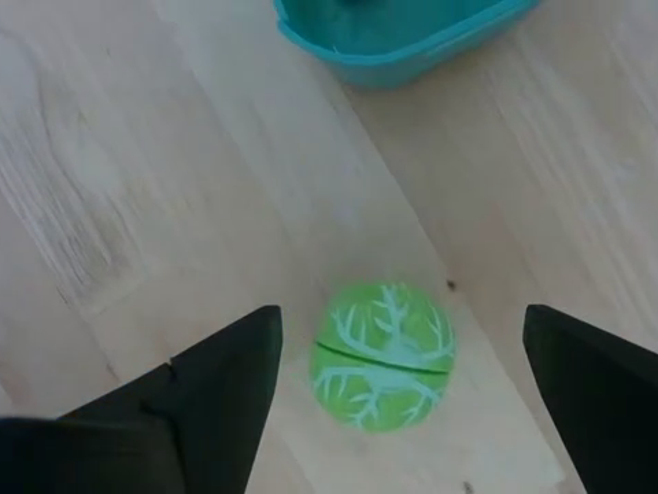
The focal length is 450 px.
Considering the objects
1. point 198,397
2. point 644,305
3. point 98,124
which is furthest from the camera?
point 98,124

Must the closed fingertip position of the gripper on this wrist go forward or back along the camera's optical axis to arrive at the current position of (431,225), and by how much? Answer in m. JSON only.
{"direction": "forward", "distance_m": 0.061}

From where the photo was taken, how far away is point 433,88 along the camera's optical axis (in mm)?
166

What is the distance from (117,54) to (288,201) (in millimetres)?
91

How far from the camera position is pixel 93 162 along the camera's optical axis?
18.9 cm

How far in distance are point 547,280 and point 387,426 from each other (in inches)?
3.25

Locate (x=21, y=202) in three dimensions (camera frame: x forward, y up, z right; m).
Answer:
(0.194, 0.018, -0.127)

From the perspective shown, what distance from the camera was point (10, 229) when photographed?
195mm

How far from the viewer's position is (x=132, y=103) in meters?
0.185

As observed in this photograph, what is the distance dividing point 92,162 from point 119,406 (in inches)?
6.04

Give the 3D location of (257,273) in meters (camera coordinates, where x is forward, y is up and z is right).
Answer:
(0.181, -0.011, -0.028)

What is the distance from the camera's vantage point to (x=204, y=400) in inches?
2.72

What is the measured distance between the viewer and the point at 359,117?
17.1cm

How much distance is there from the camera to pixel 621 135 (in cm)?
15.7

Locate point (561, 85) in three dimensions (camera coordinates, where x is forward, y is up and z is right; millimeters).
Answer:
(159, 61, 87)

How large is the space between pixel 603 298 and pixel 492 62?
0.326 feet

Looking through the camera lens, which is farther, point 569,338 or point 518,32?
point 518,32

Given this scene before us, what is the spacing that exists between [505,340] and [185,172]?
0.143 m

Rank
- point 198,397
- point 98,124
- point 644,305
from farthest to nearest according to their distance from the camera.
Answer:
point 98,124 > point 644,305 > point 198,397

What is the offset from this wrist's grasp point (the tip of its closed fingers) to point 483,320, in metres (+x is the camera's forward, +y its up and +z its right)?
(0.060, -0.008, 0.041)

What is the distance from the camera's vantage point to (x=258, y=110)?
0.177 metres

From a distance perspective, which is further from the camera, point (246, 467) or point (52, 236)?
point (52, 236)

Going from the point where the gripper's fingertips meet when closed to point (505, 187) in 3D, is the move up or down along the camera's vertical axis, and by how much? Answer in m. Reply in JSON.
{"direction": "up", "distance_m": 0.043}

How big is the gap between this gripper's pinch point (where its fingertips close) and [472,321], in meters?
0.072

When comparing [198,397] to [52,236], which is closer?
[198,397]

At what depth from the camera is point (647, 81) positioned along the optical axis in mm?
154

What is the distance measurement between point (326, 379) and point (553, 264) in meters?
0.096
